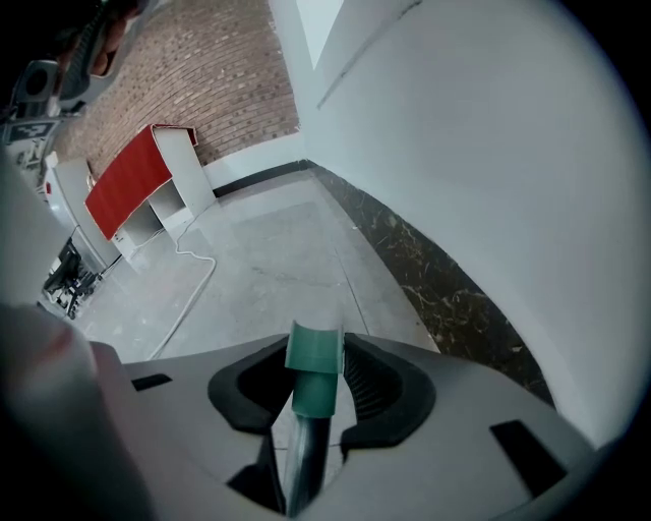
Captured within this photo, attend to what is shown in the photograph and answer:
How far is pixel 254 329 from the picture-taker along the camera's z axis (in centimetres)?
19.4

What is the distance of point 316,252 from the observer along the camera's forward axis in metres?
0.30

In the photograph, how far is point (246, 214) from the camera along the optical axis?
604 millimetres

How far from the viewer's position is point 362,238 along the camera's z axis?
0.31 meters

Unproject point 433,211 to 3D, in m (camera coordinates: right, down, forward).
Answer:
(0.092, -0.037, 0.108)

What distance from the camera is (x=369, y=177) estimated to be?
210 mm

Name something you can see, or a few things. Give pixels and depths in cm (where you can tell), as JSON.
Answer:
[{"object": "bare grey concrete floor", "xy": [274, 255], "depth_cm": 32.2}, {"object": "brick wall", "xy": [192, 71]}, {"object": "red-and-white cabinet", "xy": [141, 189]}, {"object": "white cable", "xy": [197, 290]}, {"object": "dark marbled skirting", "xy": [447, 295], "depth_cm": 10.9}, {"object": "dustpan handle", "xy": [314, 372]}]

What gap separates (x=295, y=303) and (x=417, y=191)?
0.20 metres

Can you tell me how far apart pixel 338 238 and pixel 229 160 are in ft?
4.88

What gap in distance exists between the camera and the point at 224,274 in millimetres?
307

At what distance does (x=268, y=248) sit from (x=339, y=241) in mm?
167

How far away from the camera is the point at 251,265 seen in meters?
0.31

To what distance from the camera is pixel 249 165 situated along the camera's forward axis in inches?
48.05

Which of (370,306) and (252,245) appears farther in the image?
(252,245)

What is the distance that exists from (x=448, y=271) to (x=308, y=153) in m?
1.16

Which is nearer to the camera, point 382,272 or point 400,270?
point 400,270

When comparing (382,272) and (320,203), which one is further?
(320,203)

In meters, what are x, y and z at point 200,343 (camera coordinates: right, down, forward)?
(-0.189, 0.136, 0.182)
